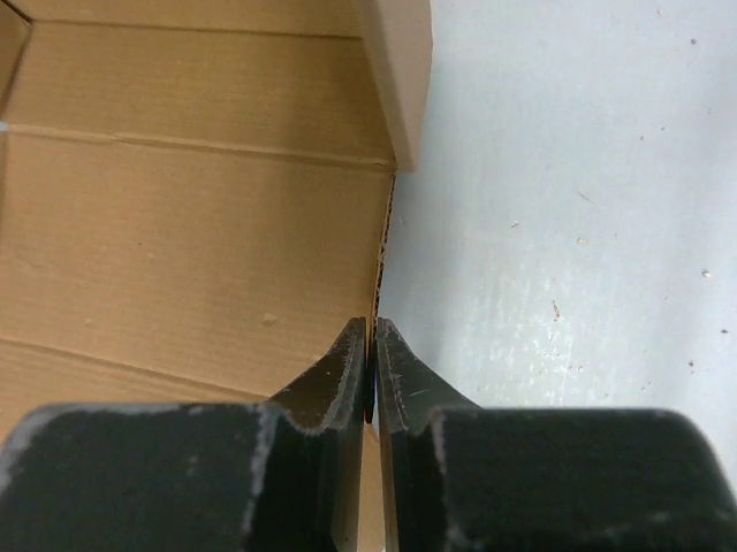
Can you tell how far pixel 503,303 is from the camera? Give it in centimeters. Roughly is fine.
Approximately 16 centimetres.

depth of pixel 571,370
Give it in centimeters. Roughly is fine.
Approximately 16 centimetres.

Where along the depth axis is pixel 235,283, counting from the camera? Give it in centimeters. Roughly is fine.
Approximately 18 centimetres.

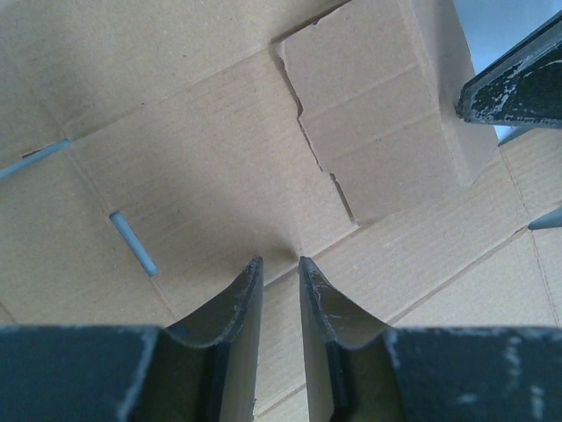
Can you tell how far pixel 189,86 is from the camera? Give it in centimeters. Roughly is fine.
Approximately 14 centimetres.

depth of pixel 433,262
Give it in centimeters. Roughly is fine.
Approximately 18 centimetres.

Where along the depth axis is pixel 329,44, counting from the camera? Give it in centimeters. Roughly is fine.
Approximately 14 centimetres.

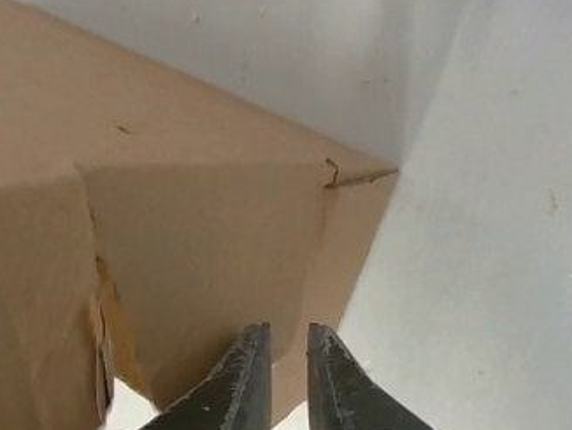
Can you tell how far pixel 92,16 is from the camera? Give it in centimeters. Roughly is fine.
Approximately 29 centimetres.

depth of pixel 293,83
Give it in centimeters. Roughly is fine.
Approximately 25 centimetres.

Where along the depth axis is pixel 374,315, counting from the camera? Give it in centimeters. Roughly is fine.
Approximately 24 centimetres.

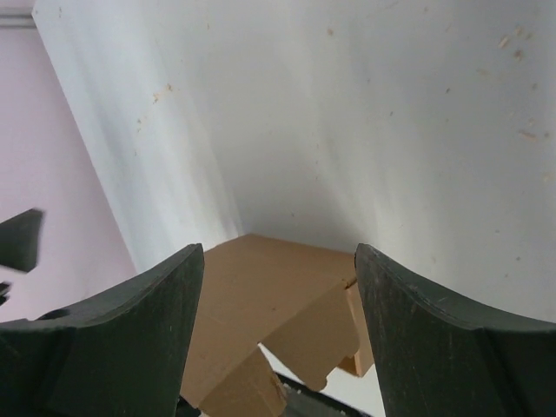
Can you tell how far pixel 69,36 is from the camera? Give it in centimeters. Roughly is fine.
Approximately 62 centimetres.

depth of pixel 61,110
Give it in centimeters. Roughly is fine.
Approximately 75 centimetres.

Where along the depth axis is pixel 39,276, counting from the camera? Give it in centimeters. Roughly is fine.
Approximately 71 centimetres.

